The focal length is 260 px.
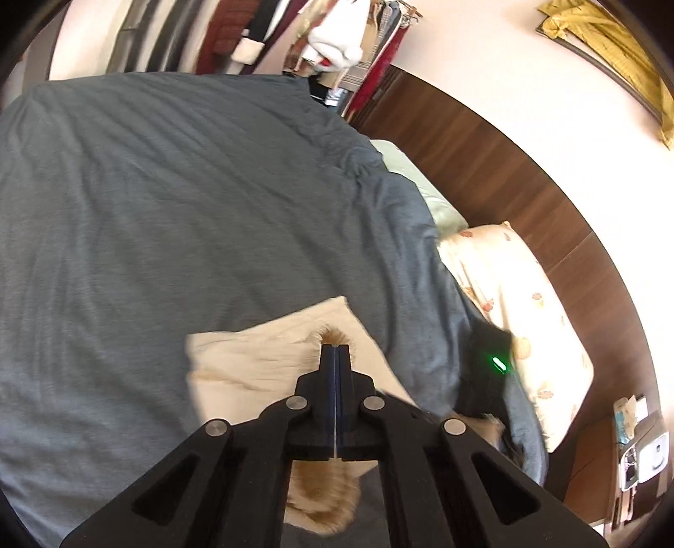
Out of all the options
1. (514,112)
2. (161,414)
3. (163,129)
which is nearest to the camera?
(161,414)

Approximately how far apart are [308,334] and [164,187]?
33.8 centimetres

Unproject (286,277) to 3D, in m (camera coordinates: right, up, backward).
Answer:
(-0.069, 0.013, -0.377)

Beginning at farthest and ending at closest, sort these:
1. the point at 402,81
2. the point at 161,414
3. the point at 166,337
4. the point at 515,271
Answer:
the point at 402,81, the point at 515,271, the point at 166,337, the point at 161,414

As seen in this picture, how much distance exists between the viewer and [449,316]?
19.42 inches

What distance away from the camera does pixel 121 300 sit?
22.6cm

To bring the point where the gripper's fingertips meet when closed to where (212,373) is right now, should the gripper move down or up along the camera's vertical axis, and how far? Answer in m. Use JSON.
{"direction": "down", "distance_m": 0.055}

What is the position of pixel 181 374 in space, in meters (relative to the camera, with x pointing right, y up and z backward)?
(-0.158, -0.092, -0.226)

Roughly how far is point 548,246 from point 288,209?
831 millimetres

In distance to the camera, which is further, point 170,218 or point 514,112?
point 514,112

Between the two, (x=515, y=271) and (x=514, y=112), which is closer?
(x=515, y=271)

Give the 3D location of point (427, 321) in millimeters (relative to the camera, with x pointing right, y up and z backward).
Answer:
(183, -68, -478)

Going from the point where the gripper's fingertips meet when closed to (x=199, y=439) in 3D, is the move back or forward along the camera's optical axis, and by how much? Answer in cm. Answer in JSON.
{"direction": "back", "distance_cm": 7.9}

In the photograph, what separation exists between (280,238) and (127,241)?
0.801ft

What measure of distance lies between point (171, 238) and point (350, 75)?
1.23m

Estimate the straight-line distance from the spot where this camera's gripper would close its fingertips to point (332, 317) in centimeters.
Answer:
23.8

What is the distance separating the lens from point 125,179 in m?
0.31

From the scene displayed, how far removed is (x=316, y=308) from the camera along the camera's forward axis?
0.36m

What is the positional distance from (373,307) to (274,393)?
224 mm

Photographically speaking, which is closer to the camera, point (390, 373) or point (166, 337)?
point (166, 337)

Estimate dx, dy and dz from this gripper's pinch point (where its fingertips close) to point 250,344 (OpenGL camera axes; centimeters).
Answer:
(-9.4, -3.1, -15.0)

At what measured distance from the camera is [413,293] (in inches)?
19.98

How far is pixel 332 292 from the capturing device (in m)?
0.40

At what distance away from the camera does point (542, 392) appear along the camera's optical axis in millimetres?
416

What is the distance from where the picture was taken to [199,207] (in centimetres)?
36.2

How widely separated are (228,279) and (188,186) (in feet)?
0.67

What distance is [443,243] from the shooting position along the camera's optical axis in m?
0.62
